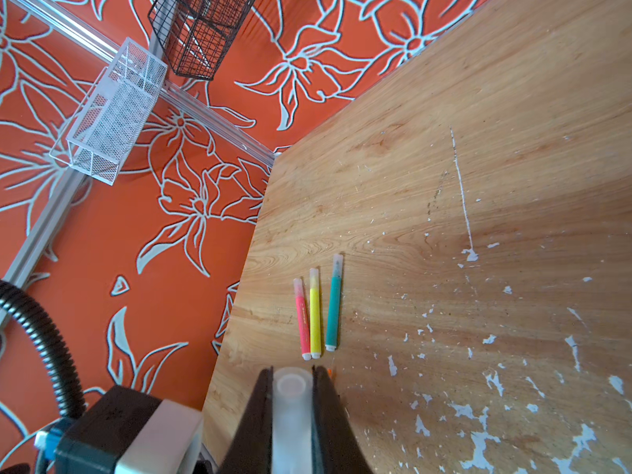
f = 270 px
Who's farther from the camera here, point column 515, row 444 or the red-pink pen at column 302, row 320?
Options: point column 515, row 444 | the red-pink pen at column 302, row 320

the red-pink pen at column 302, row 320

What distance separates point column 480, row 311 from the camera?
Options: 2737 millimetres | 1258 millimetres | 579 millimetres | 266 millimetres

266 millimetres

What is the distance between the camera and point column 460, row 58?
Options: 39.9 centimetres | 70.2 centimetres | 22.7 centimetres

39.9 centimetres

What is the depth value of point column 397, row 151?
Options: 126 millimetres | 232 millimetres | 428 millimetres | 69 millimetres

428 millimetres

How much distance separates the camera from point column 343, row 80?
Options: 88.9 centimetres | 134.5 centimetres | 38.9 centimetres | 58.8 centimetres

58.8 centimetres

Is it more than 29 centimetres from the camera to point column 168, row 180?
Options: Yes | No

Yes

